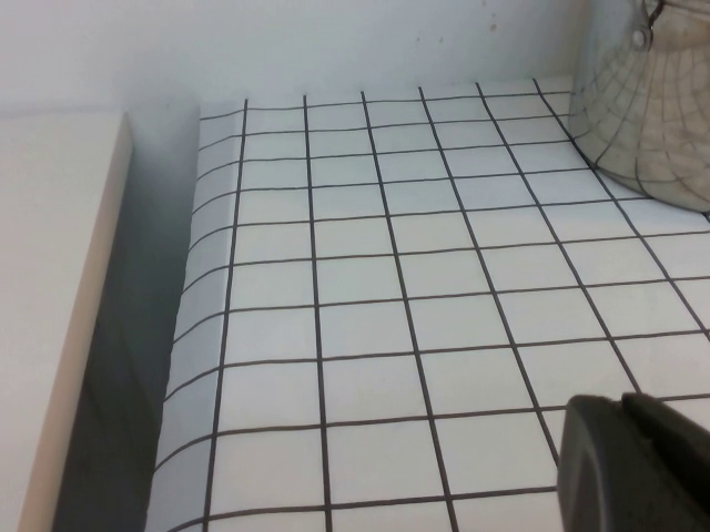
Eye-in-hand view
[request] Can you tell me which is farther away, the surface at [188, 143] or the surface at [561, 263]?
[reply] The surface at [188, 143] is further.
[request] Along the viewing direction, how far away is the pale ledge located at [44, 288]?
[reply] Maybe 40.4 cm.
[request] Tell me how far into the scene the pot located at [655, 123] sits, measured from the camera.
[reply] That's 42.3 cm.
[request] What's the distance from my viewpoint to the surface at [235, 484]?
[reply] It's 29.0 cm away.
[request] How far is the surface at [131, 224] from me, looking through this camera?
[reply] I'd say 66.3 cm.
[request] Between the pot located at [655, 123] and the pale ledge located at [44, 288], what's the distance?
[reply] I get 38.8 cm.
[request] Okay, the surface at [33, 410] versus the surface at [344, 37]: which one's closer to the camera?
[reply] The surface at [33, 410] is the nearer one.
